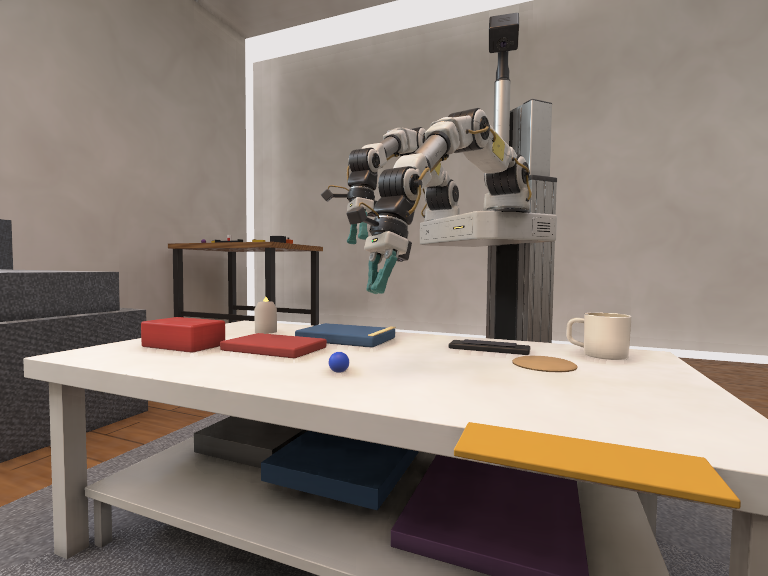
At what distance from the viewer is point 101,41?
9.247 feet

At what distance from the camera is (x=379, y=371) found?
0.74 meters

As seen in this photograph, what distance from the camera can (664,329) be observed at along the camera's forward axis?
3256 millimetres

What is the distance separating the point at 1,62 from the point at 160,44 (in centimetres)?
120.4

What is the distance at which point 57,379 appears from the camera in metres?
0.78

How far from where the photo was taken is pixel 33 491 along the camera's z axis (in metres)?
1.12

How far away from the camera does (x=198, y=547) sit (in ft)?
2.87

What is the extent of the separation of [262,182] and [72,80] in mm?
2115

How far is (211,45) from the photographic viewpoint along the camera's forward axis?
3720 mm

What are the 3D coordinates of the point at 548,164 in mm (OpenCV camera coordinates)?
(539, -404, 1329)

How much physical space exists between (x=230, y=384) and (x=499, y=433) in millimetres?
423

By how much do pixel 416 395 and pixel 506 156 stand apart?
73.1 cm

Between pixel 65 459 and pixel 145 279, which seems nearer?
pixel 65 459

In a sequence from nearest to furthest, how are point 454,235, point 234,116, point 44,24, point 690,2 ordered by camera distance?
1. point 454,235
2. point 44,24
3. point 690,2
4. point 234,116

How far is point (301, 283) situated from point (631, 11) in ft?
12.59

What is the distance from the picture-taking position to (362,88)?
163.32 inches

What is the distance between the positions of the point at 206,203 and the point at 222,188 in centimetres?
26.3

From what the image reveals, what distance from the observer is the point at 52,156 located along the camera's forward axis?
100.87 inches

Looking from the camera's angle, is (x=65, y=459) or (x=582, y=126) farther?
(x=582, y=126)

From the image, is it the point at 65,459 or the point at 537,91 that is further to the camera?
the point at 537,91

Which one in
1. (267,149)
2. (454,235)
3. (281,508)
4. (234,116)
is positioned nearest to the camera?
(281,508)

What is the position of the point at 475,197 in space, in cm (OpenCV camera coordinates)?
(85.0, -84.1, 377.0)

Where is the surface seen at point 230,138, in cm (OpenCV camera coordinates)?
(-150.2, -146.3, 397.2)
